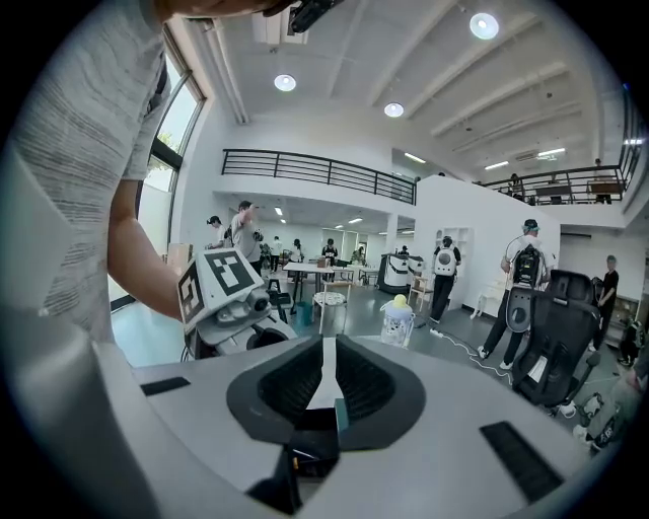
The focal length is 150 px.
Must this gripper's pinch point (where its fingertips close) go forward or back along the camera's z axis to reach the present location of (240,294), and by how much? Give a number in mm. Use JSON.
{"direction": "forward", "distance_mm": 39}

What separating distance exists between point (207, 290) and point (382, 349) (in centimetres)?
14.5

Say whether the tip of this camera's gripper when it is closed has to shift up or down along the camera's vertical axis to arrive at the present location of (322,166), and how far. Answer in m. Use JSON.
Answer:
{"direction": "up", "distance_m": 2.748}

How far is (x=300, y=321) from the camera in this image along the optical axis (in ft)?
6.41

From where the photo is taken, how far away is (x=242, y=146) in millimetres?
3468

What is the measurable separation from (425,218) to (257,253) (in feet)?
14.78

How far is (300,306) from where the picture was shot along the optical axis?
6.363 ft

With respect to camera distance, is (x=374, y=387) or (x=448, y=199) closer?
(x=374, y=387)

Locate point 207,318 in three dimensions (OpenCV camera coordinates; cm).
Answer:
(-11.7, 5.6, 12.0)

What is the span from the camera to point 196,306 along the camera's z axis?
110 millimetres

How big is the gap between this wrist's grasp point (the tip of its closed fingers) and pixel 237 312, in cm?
9.5

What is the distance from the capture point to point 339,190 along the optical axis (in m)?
4.01

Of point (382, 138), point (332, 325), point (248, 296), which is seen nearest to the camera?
point (248, 296)

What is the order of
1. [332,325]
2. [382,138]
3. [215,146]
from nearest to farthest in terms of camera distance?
[332,325]
[215,146]
[382,138]

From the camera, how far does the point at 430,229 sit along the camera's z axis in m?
3.84

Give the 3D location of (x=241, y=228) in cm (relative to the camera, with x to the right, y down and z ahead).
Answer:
(-125.7, -46.9, 201.5)

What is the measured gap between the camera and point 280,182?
374.9 centimetres

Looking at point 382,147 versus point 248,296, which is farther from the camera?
point 382,147

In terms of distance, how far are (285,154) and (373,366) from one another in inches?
192.38

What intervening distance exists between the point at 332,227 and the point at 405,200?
2853 millimetres

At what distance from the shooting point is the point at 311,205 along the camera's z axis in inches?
177.34

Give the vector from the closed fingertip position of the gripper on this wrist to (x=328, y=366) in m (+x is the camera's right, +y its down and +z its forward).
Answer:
(0.004, 0.282, 0.324)

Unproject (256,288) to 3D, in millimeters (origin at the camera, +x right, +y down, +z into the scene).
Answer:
(-87, 33, 172)

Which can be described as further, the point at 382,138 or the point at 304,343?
the point at 382,138

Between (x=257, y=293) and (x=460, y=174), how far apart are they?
7936 mm

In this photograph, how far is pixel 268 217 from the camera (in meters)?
5.69

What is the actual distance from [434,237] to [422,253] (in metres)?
0.60
